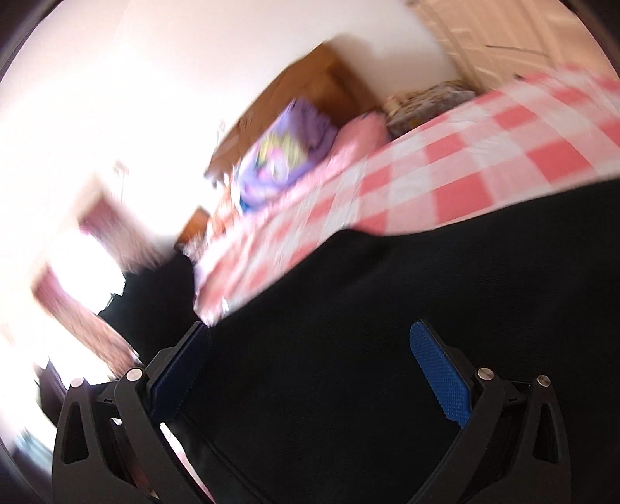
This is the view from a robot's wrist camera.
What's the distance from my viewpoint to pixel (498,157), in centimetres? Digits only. 17.3
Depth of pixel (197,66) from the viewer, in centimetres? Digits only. 138.4
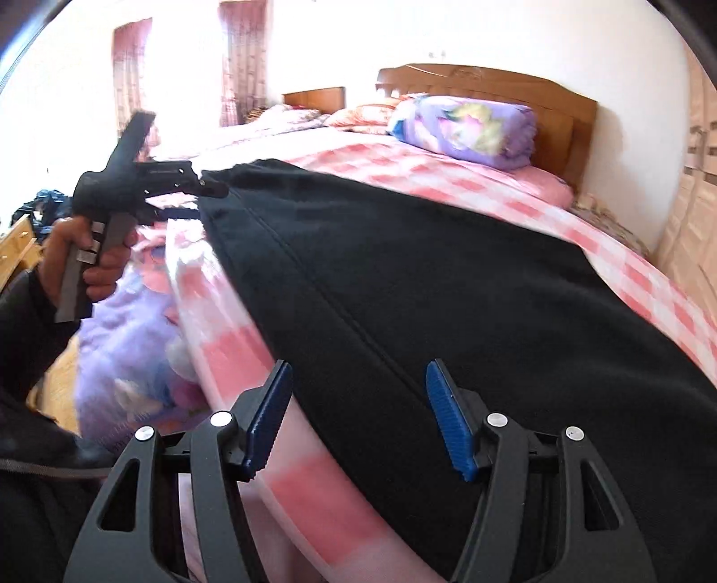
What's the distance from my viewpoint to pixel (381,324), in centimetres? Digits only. 20.4
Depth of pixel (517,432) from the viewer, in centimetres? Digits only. 6.2
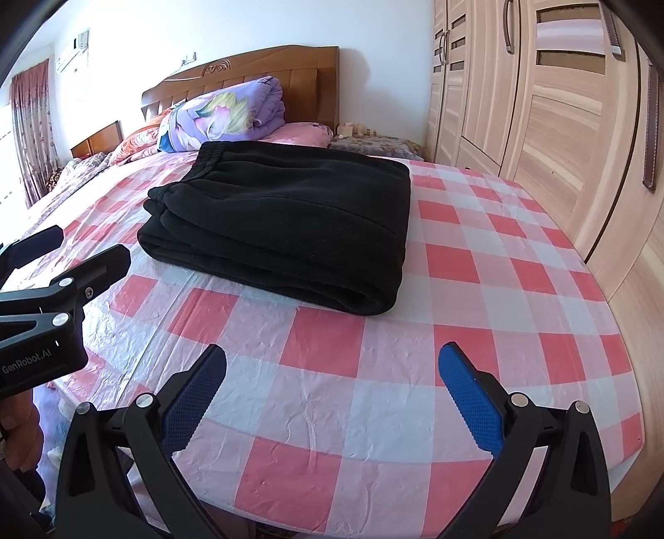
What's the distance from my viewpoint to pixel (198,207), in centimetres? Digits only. 23.1
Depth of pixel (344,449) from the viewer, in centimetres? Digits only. 14.5
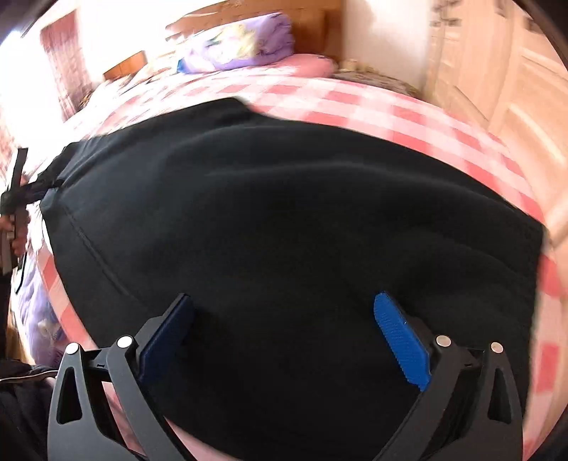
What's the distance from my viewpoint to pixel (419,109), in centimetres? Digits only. 33.4
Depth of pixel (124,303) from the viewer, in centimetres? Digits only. 11.7
